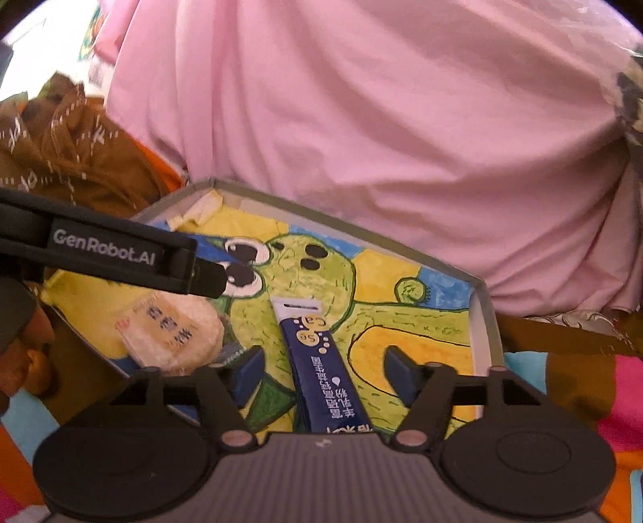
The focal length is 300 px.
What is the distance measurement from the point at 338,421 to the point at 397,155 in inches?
10.24

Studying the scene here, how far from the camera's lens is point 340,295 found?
274 mm

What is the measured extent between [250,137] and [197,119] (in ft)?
0.247

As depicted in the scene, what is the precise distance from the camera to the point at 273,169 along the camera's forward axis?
0.322 m

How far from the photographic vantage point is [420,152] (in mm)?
280

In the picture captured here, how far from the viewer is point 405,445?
0.053 meters

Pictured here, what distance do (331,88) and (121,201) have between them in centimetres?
25.1

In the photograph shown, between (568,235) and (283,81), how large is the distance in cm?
39.0

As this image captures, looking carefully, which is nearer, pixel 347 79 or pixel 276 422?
pixel 276 422

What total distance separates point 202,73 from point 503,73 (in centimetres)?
36.8

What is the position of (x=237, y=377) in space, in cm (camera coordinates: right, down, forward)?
(-2.8, 3.2, 9.0)

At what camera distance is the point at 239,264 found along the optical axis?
0.904 ft

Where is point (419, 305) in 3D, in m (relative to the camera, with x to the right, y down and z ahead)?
(0.094, 0.026, 0.285)

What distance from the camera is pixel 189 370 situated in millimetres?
165

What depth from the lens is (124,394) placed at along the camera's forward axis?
0.219 feet

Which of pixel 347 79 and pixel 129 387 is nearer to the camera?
pixel 129 387

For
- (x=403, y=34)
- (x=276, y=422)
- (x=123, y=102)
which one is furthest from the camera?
(x=123, y=102)

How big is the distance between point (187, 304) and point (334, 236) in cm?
18.2

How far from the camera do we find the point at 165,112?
31.5cm

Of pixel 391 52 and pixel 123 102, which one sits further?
pixel 123 102

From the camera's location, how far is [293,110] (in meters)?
0.299

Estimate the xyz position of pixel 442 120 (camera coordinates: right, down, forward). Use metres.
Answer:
(0.126, -0.168, 0.267)

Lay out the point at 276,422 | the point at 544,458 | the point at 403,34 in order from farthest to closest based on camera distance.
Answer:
the point at 403,34 → the point at 276,422 → the point at 544,458
